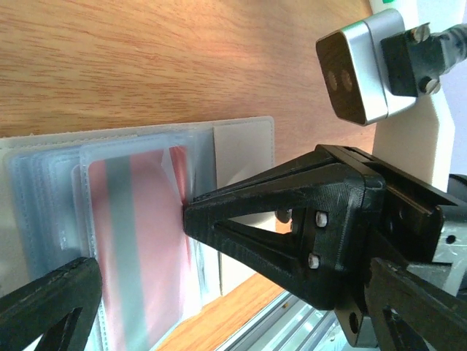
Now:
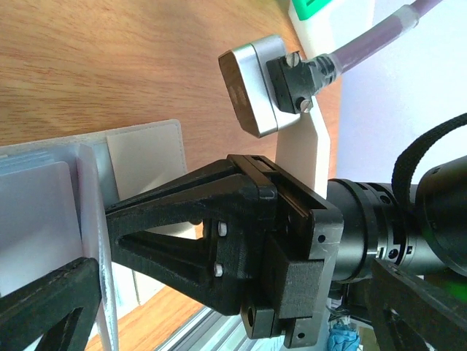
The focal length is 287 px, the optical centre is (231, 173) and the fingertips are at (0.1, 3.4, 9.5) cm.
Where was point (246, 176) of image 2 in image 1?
[347, 166]
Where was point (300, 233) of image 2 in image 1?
[418, 231]
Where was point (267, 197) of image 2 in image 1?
[374, 188]
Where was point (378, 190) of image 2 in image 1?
out of view
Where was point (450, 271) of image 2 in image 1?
out of view
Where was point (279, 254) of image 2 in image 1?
[391, 252]
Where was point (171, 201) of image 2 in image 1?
[269, 189]
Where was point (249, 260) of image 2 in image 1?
[349, 254]
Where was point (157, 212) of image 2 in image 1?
[254, 199]
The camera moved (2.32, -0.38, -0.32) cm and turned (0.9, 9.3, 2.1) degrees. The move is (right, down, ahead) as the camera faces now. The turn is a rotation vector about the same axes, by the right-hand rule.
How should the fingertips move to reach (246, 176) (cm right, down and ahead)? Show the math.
Same point in image 1: (347, 166)
Lens distortion: small
Corrected for the turn = (347, 166) rotated by (-0.9, -9.3, -2.1) degrees = (295, 168)
Parallax in x = 295 - 246 = 49 px
Pixels from centre = 295 - 231 = 64 px
Depth = (focal length * move right - pixels from centre * move ahead) / parallax = (287 * 2.32 - 64 * (-0.32)) / 49 = (665.84 - (-20.48)) / 49 = 686.32 / 49 = 14.0 cm
Right of the camera = (x - centre x) * depth / focal length = (246 - 231) * 14.0 / 287 = 0.7 cm
Down from the camera = (y - centre y) * depth / focal length = (176 - 173) * 14.0 / 287 = 0.1 cm
From the fingertips = (right, down, depth) - fingertips = (0.7, 0.1, 14.0) - (0.1, 3.4, 9.5) = (0.6, -3.3, 4.5) cm
Between the fingers? no
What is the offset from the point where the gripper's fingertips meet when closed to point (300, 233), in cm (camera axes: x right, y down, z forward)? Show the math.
Same point in image 1: (418, 231)
Lens distortion: small
Corrected for the turn = (418, 231) rotated by (-0.9, -9.3, -2.1) degrees = (360, 225)
Parallax in x = 360 - 300 = 60 px
Pixels from centre = 360 - 231 = 129 px
Depth = (focal length * move right - pixels from centre * move ahead) / parallax = (287 * 2.32 - 129 * (-0.32)) / 60 = (665.84 - (-41.28)) / 60 = 707.12 / 60 = 11.8 cm
Right of the camera = (x - centre x) * depth / focal length = (300 - 231) * 11.8 / 287 = 2.8 cm
Down from the camera = (y - centre y) * depth / focal length = (233 - 173) * 11.8 / 287 = 2.5 cm
From the fingertips = (right, down, depth) - fingertips = (2.8, 2.5, 11.8) - (0.1, 3.4, 9.5) = (2.7, -0.9, 2.3) cm
Between the fingers? no
